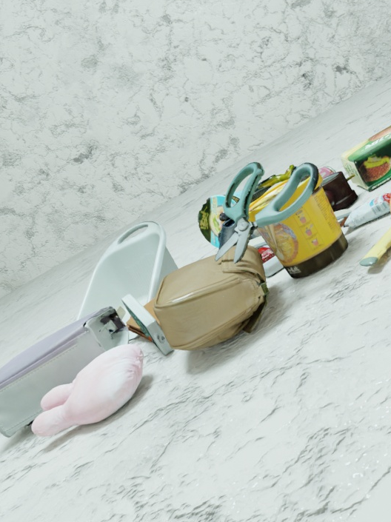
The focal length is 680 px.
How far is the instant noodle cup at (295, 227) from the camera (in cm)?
92.7
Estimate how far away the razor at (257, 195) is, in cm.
90.7
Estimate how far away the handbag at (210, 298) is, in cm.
87.8
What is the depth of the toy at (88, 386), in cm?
86.7
